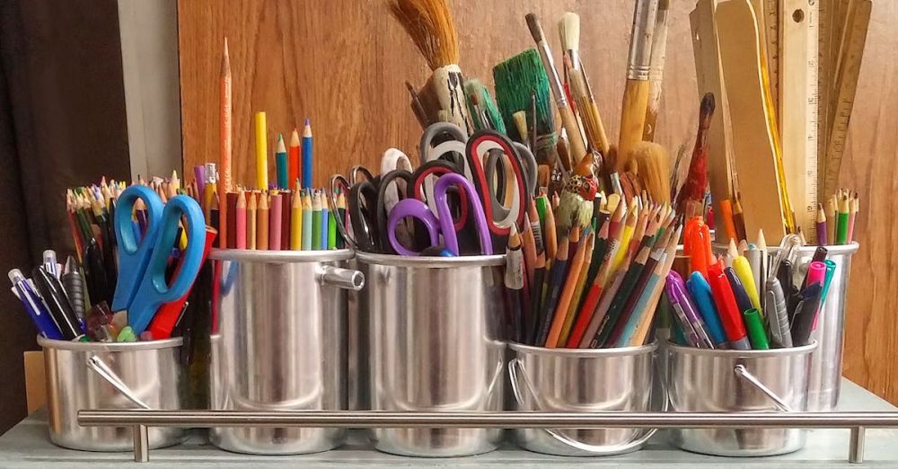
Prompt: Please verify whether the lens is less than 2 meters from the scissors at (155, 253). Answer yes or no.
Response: Yes.

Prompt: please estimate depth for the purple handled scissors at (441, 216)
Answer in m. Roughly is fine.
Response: 0.81 meters.

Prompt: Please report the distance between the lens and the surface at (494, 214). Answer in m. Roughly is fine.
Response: 0.83 meters.

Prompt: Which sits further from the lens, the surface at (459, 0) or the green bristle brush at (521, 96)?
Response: The surface at (459, 0).

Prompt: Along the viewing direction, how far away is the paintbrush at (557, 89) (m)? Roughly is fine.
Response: 0.90 meters.

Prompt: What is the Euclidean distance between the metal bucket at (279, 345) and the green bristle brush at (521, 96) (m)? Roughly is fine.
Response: 0.27 meters.

